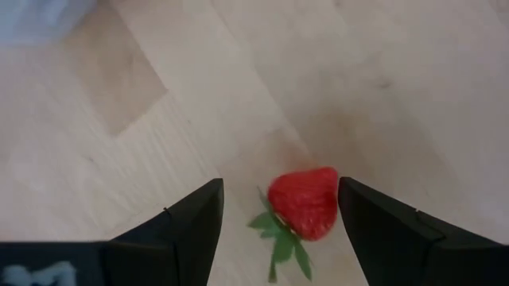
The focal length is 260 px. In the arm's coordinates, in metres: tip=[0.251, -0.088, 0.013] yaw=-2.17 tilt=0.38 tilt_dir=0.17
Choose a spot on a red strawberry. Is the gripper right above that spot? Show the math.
Red strawberry: pixel (303, 191)
Where the gripper would land: (280, 188)
Error right in the image ≈ 0.009 m
Error up in the image ≈ 0.000 m
Image right, in the arm's axes = (cos(yaw), sin(yaw)) = (cos(-2.17), sin(-2.17)) = (-0.564, -0.826)
Image up, in the arm's axes = (-sin(yaw), cos(yaw)) = (0.826, -0.564)
Move = error right × image right + error up × image up = 0.009 × (-0.564, -0.826) + 0.000 × (0.826, -0.564) = (-0.005, -0.007) m
New position = tip + move = (0.251, -0.088) + (-0.005, -0.007) = (0.246, -0.095) m
Distance to move = √((-0.005)² + (-0.007)²) = 0.009 m
Lined up (within 0.02 m)? 0.009 < 0.02, so yes
